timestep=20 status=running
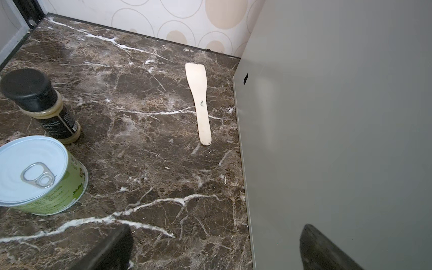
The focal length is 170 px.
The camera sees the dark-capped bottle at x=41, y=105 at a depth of 19cm.
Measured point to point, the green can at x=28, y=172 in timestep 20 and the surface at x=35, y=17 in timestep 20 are 41cm apart.
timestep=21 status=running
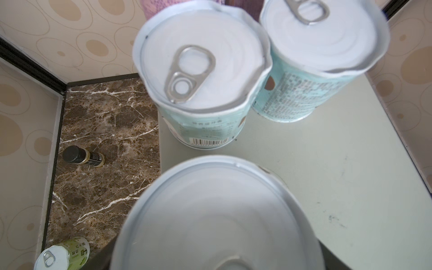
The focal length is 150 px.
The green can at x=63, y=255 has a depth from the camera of 35cm.
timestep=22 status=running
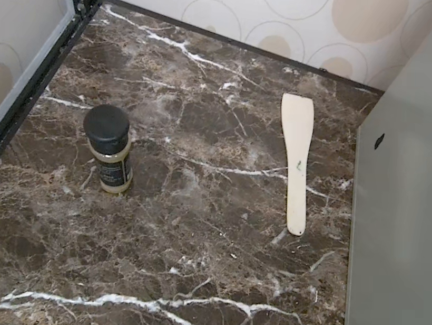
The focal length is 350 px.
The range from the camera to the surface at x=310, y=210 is 45cm.
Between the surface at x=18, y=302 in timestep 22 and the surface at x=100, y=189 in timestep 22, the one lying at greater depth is the surface at x=100, y=189 in timestep 22.
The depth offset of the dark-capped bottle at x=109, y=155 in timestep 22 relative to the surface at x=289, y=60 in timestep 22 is -25cm.
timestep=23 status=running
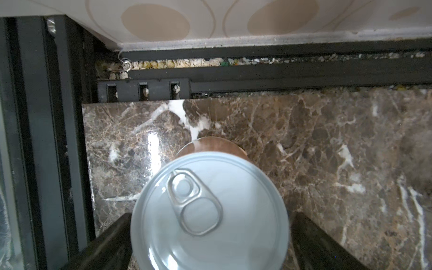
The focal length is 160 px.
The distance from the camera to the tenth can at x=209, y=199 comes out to 8cm.
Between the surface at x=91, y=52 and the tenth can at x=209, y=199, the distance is 17cm.
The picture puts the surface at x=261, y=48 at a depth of 18cm.
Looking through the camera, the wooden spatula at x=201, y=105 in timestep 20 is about 37cm away.
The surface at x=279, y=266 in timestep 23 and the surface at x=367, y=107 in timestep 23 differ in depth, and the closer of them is the surface at x=279, y=266 in timestep 23.
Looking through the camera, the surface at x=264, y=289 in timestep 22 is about 39cm away.
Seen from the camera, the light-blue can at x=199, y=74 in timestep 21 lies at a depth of 8cm.
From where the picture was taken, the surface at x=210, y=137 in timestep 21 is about 10cm away.
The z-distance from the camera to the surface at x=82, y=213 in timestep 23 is 14cm.
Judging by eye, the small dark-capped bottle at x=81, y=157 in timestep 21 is 38cm from the camera.
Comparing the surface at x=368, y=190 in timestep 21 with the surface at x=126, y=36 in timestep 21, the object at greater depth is the surface at x=126, y=36 in timestep 21.
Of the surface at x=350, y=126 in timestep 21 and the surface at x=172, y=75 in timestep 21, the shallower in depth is the surface at x=172, y=75 in timestep 21.
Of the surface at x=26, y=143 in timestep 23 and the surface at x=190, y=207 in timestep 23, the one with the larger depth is the surface at x=26, y=143 in timestep 23.
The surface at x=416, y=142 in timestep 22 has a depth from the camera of 34cm.
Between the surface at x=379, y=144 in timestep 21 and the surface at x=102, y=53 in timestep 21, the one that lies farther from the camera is the surface at x=102, y=53 in timestep 21.
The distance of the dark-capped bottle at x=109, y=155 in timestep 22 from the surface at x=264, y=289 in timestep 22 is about 21cm.
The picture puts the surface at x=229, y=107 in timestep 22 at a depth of 51cm.
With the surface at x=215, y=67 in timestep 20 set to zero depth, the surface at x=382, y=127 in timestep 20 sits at -33cm.
